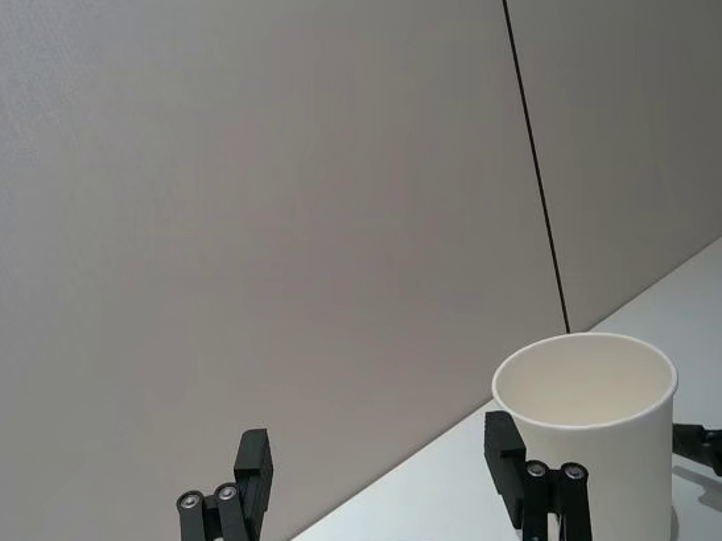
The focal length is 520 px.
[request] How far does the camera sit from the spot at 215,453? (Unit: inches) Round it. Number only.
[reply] 13
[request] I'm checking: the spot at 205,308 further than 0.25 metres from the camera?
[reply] yes
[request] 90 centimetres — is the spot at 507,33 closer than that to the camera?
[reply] yes
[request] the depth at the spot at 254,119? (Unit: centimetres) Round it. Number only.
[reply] 33
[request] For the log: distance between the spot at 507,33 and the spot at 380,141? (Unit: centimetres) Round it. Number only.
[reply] 16
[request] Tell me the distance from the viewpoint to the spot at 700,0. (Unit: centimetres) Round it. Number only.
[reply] 54
